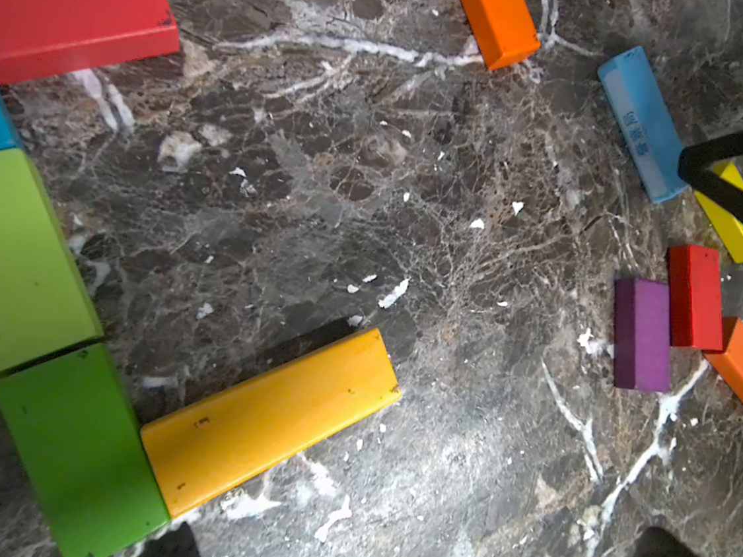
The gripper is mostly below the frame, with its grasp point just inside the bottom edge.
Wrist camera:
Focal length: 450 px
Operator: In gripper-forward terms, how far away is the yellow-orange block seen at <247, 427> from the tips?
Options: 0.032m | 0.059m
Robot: 0.059m
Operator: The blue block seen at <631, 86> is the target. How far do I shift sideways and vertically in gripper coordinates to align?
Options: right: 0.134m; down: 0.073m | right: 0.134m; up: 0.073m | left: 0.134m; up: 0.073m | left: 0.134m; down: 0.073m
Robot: right: 0.134m; up: 0.073m
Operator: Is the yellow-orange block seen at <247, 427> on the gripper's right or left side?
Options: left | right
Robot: left
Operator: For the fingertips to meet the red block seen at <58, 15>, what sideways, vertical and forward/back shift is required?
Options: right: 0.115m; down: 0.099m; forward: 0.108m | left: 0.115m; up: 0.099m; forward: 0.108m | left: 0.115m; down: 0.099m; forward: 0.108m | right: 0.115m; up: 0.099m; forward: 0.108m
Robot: left: 0.115m; up: 0.099m; forward: 0.108m
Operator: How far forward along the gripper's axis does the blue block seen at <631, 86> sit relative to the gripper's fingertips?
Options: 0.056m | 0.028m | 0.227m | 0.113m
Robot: 0.227m
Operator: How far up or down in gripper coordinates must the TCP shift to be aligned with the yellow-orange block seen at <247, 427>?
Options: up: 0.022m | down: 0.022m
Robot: down: 0.022m
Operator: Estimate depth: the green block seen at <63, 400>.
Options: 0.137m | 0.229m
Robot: 0.137m
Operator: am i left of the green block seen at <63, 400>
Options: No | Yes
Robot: No
